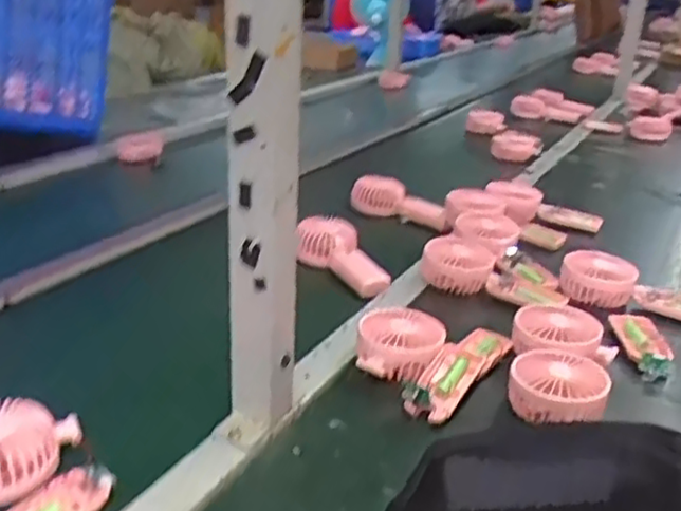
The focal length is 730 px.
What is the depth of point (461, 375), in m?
0.695
